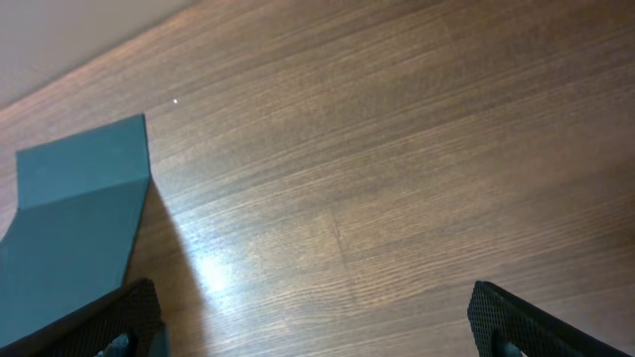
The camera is 12 inches above the table.
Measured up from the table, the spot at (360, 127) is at 0 inches.
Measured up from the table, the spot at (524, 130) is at 0 inches.
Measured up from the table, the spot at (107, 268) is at 1 inch.
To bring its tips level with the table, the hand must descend 9 inches.
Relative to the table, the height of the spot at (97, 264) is 1 inch.
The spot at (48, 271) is 1 inch above the table.
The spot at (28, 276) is 1 inch above the table.
